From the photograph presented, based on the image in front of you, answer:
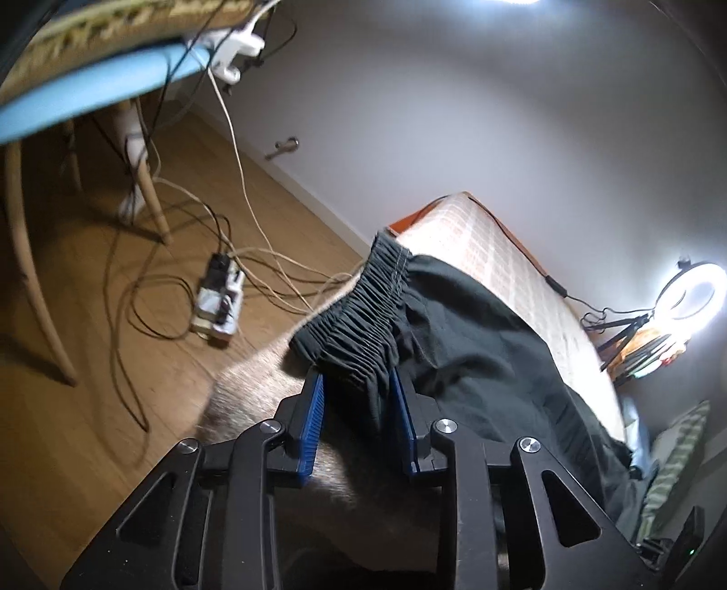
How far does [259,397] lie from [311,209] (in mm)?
711

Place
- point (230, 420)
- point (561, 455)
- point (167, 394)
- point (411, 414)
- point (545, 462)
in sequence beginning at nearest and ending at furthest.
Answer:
1. point (545, 462)
2. point (411, 414)
3. point (230, 420)
4. point (561, 455)
5. point (167, 394)

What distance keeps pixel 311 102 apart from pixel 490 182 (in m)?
0.49

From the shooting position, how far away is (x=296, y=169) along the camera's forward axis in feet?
2.36

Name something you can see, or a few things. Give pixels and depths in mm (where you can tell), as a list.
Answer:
- ring light [693,295]
- blue chair [68,100]
- power strip [218,300]: 404 mm

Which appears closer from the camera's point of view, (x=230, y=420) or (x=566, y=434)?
(x=230, y=420)

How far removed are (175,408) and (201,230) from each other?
364 mm

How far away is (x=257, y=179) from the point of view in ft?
2.31

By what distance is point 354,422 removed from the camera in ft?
0.40

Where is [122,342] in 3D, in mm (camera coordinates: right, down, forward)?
(-376, 68, 320)

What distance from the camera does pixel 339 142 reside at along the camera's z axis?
627 millimetres

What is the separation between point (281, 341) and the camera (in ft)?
0.48

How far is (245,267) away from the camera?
1.752 feet

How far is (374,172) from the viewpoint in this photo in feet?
2.09

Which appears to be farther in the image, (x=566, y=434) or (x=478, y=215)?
(x=478, y=215)

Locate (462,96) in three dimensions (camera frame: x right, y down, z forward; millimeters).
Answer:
(216, -432, 449)

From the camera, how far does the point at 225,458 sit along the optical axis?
0.202ft

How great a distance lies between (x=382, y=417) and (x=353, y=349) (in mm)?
34
